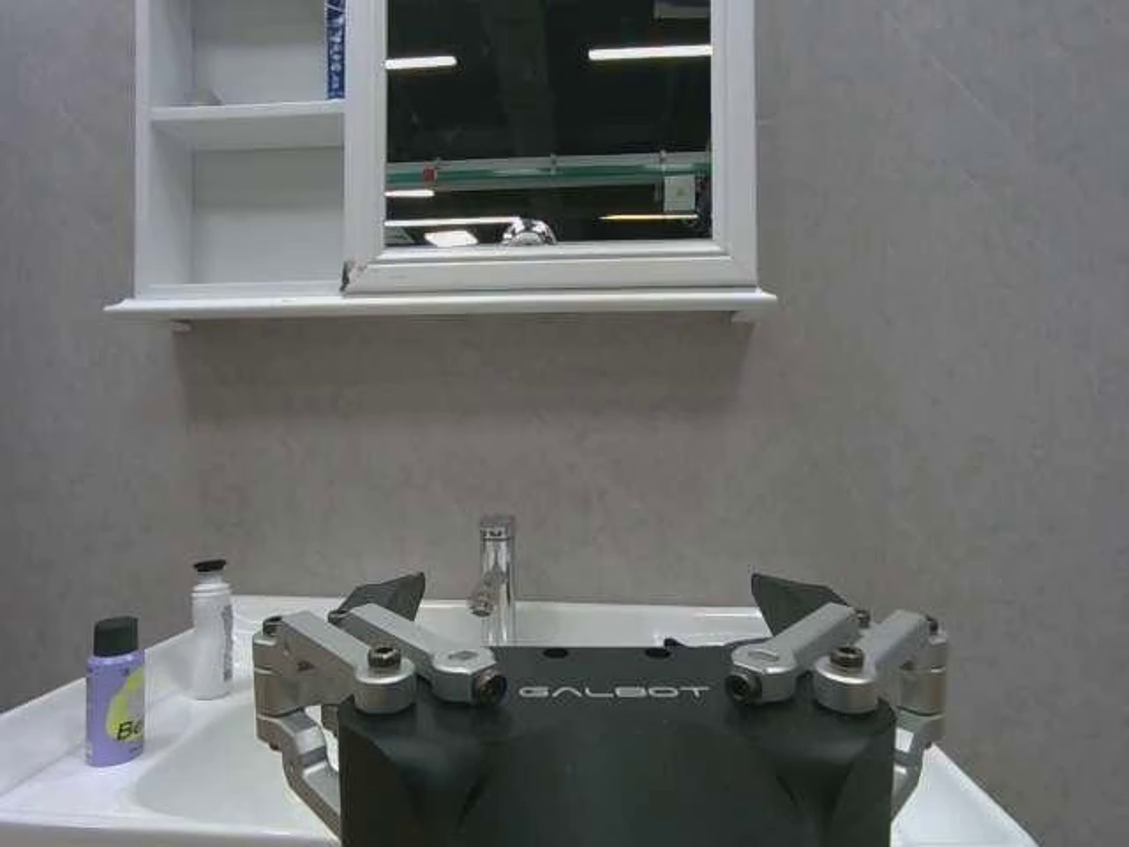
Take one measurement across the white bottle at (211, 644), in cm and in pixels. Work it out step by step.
True size ≈ 15.1 cm
Endpoints: (211, 560), (211, 697)
Apparent size = 697 - 560 = 137 px
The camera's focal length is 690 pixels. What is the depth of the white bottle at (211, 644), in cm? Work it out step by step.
Distance = focal length * true size / apparent size = 690 * 15.1 / 137 = 76.1 cm
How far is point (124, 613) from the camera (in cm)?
95.5
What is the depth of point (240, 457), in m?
0.94
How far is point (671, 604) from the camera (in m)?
0.89
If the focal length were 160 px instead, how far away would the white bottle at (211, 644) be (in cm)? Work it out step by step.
Distance = focal length * true size / apparent size = 160 * 15.1 / 137 = 17.6 cm
